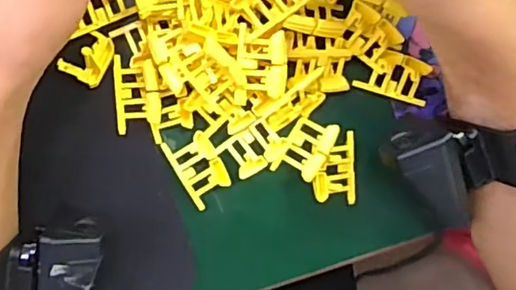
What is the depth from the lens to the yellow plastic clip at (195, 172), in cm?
33.4
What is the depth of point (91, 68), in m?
0.311
